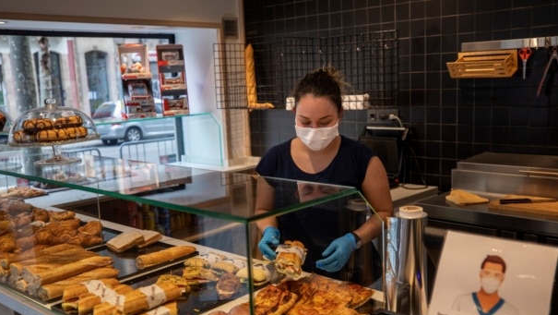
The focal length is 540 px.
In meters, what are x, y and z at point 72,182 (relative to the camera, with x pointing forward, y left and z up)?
(1.76, 0.67, -0.08)

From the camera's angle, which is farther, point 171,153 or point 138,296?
point 171,153

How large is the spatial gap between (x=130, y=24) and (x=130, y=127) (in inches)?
32.8

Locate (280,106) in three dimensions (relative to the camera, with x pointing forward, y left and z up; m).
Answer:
(4.42, -0.01, 0.41)

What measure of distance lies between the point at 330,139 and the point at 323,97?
0.51 feet

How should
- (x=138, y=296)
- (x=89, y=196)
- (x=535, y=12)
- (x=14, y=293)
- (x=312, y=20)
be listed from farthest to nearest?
(x=312, y=20), (x=535, y=12), (x=89, y=196), (x=14, y=293), (x=138, y=296)

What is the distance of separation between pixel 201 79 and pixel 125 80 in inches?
29.0

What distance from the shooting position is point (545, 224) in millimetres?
2468

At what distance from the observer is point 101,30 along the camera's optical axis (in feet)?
14.1

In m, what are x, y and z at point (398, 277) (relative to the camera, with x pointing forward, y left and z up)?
(1.24, -0.27, -0.27)

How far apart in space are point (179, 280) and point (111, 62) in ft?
10.9

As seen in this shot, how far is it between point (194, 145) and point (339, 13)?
1.67 m

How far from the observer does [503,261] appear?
889 millimetres

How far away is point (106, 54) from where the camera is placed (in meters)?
4.45

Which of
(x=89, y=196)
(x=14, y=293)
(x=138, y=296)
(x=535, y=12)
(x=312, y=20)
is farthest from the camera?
(x=312, y=20)

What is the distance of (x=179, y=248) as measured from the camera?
1.79 meters

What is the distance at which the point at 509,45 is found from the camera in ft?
10.4

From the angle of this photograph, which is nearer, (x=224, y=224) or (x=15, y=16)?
(x=224, y=224)

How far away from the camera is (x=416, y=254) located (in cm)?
122

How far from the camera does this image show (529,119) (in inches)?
126

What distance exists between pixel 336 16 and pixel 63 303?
10.1ft

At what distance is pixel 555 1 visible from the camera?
3.01 metres

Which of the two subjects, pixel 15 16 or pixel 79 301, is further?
pixel 15 16
